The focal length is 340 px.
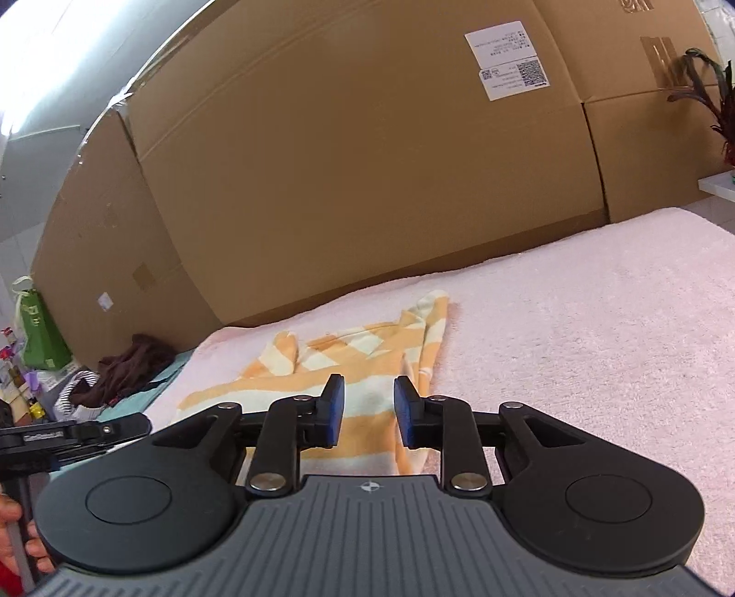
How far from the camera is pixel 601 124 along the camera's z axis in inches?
12.06

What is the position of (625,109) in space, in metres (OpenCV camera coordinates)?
(0.309, -0.230, 0.286)

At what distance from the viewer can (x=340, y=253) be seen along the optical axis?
498 millimetres

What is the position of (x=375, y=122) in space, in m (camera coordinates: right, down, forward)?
(0.005, -0.215, 0.383)

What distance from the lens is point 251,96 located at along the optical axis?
0.400 meters

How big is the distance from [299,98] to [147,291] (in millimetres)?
558

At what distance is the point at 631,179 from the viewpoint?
0.327 metres

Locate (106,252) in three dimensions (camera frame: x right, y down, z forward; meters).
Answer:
(-0.635, -0.111, 0.641)

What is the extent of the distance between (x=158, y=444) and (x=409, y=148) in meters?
0.404

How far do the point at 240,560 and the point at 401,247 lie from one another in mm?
451

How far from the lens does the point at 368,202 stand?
17.48 inches

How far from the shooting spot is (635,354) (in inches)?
7.45

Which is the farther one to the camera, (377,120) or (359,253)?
(359,253)

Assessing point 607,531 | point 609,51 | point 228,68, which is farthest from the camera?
point 228,68

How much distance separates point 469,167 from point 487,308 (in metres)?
0.173

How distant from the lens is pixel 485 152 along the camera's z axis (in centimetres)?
36.9

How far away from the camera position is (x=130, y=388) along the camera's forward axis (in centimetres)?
60.3

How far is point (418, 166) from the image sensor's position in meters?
0.400

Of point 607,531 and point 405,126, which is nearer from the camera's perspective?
point 607,531

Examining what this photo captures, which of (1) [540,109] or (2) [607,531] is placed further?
(1) [540,109]

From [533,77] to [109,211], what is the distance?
0.819m

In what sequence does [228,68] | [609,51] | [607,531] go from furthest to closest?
[228,68] > [609,51] > [607,531]

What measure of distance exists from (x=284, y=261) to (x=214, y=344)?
0.818 feet
